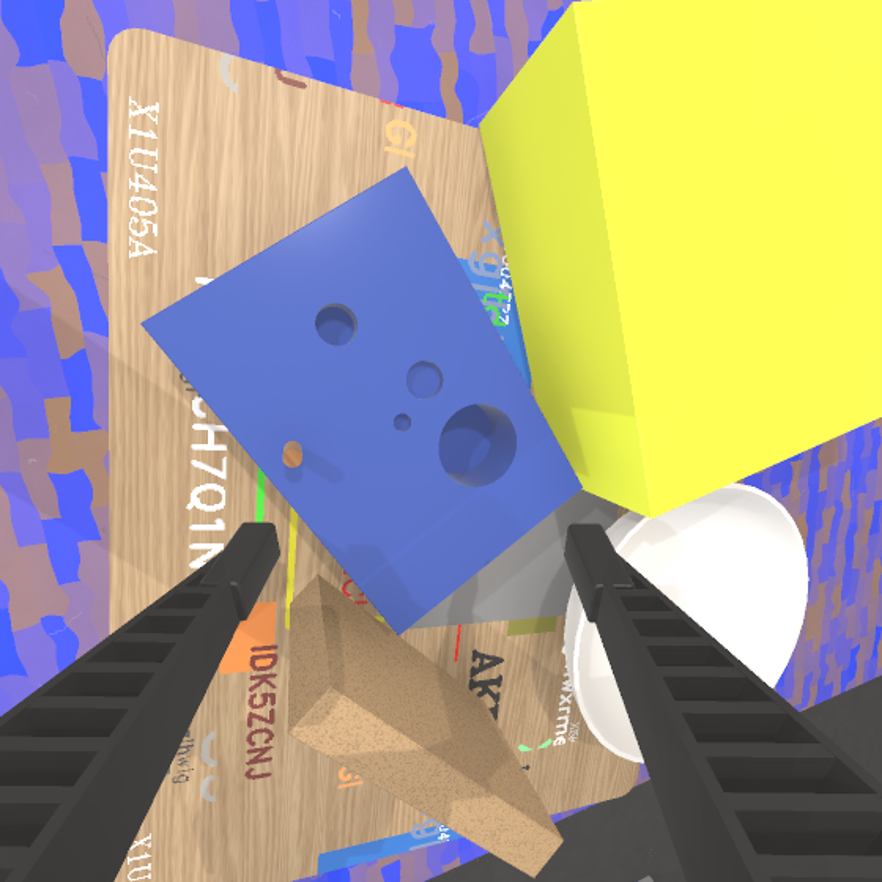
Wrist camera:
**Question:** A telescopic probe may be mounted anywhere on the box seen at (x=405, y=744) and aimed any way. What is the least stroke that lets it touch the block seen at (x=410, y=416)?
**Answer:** 1.3cm.

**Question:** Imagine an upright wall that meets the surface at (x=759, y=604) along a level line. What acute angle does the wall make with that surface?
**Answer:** 32 degrees.

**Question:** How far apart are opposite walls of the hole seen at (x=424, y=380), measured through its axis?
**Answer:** 1.7cm.

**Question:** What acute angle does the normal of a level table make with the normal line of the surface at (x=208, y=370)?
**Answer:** 0 degrees.

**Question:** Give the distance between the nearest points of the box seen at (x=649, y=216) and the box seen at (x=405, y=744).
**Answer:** 13.3cm.

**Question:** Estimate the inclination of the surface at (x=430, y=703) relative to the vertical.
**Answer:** 0 degrees.

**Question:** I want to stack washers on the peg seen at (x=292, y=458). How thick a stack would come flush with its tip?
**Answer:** 1.9cm.

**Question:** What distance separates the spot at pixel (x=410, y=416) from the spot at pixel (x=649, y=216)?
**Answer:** 12.5cm.

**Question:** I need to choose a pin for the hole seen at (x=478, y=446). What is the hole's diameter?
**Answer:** 4.0cm.

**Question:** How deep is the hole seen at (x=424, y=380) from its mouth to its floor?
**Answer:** 0.5cm.

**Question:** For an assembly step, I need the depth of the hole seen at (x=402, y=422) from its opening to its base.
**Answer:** 0.5cm.

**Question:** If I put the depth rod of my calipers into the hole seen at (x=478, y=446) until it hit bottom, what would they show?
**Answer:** 2.9cm.

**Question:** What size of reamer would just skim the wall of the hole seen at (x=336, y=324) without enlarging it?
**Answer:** 1.7cm.

